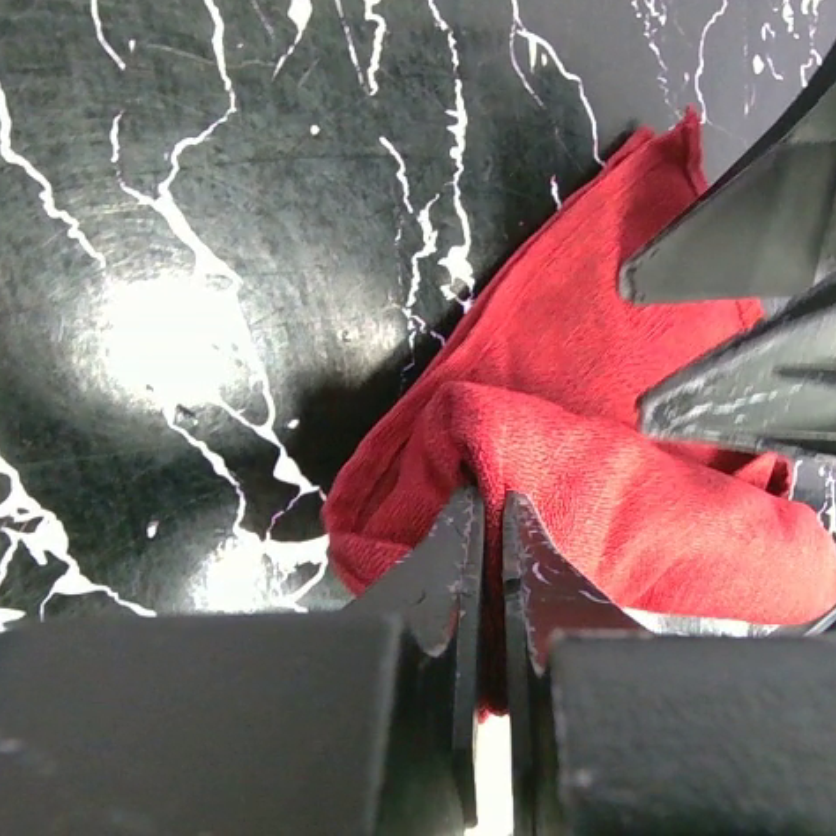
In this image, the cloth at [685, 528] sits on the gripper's right.
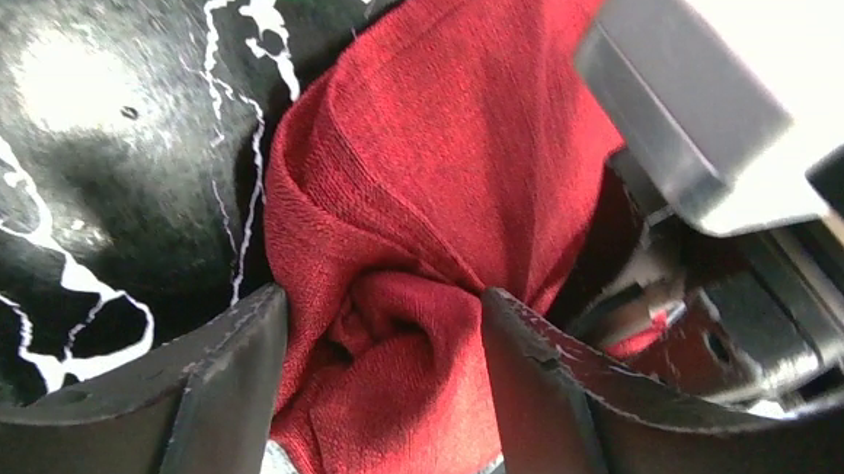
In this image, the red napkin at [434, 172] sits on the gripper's right.
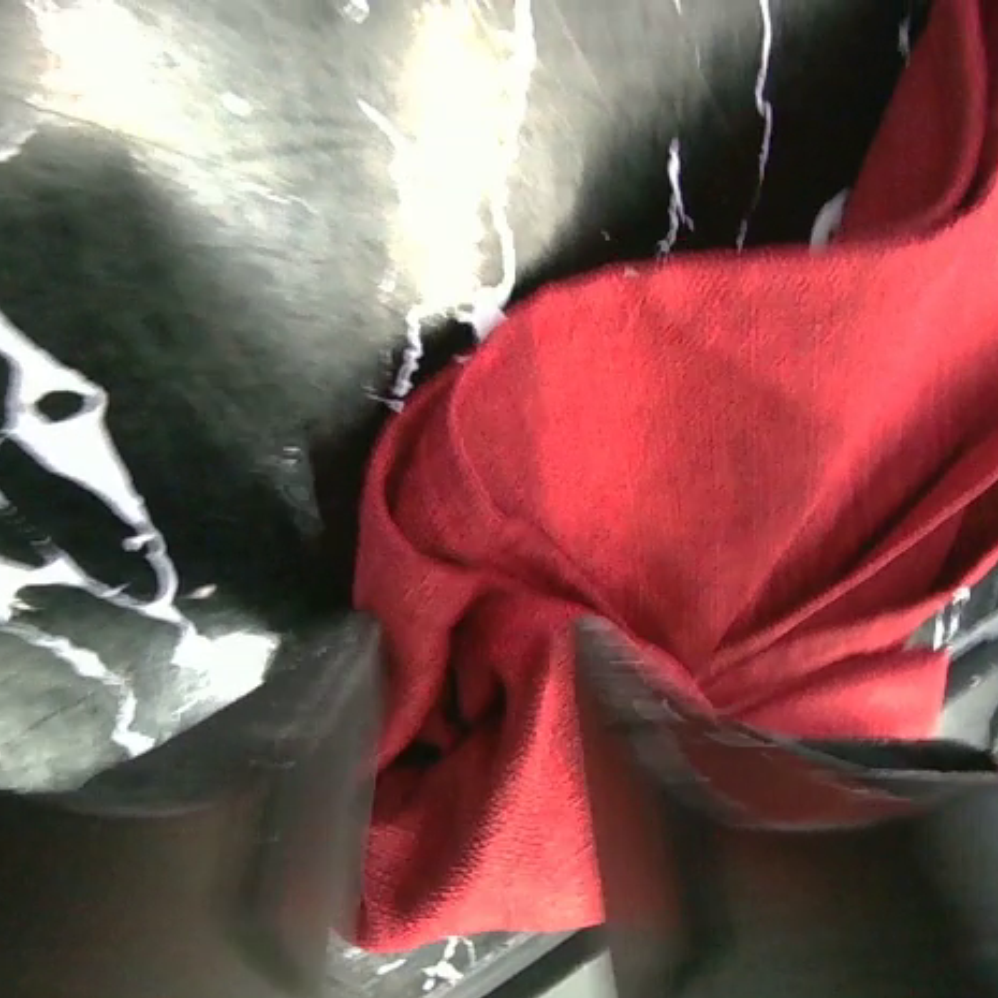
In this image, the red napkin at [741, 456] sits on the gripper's right.
